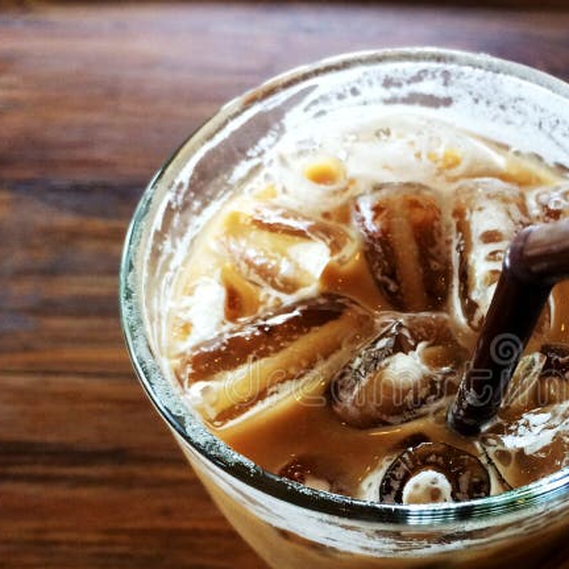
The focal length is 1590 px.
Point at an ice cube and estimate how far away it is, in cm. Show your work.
Location: (270, 354)
Opposite edges: (187, 394), (365, 311)
Size in pixels = sqrt((365 - 187)^2 + (394 - 311)^2) = 196 px
Real size ≈ 3.3 cm
Distance from the camera = focal length * real size / size in pixels = 1590 * 3.3 / 196 = 26.8 cm
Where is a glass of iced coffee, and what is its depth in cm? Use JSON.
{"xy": [379, 344], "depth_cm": 26.3}
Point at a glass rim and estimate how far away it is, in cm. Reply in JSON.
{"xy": [336, 501], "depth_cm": 22.5}
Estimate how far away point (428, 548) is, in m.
0.236
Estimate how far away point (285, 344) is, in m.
0.265
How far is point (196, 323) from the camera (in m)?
0.272
